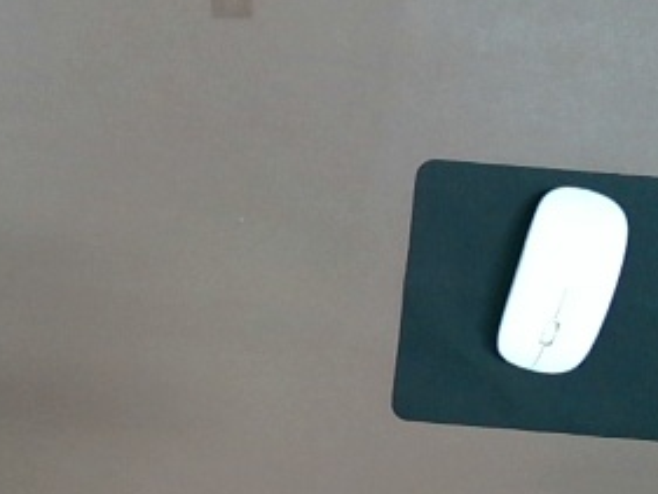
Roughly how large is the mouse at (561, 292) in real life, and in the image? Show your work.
Real size ≈ 11.2 cm
Endpoints: (537, 370), (594, 189)
Size in pixels = √((594 − 537)² + (370 − 189)²) = 190 px
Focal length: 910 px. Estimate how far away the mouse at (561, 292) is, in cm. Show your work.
Depth = focal length × real size ÷ size in pixels = 910 × 11.2 ÷ 190 = 53.6 cm
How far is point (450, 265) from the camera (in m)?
0.554
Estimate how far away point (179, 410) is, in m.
0.577
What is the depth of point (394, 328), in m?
0.563
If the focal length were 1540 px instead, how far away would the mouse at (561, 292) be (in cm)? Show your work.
Depth = focal length × real size ÷ size in pixels = 1540 × 11.2 ÷ 190 = 90.8 cm
